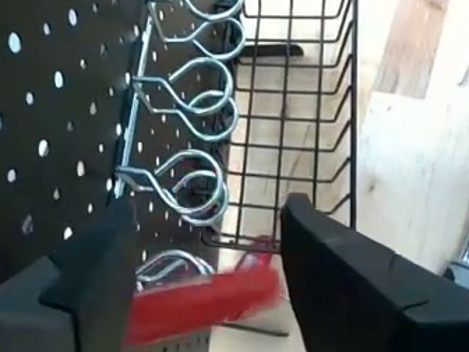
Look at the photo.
The red-handled screwdriver at (x=203, y=291): lateral and vertical shift needed to align the TCP? (Unit: cm)
left: 0 centimetres and down: 3 centimetres

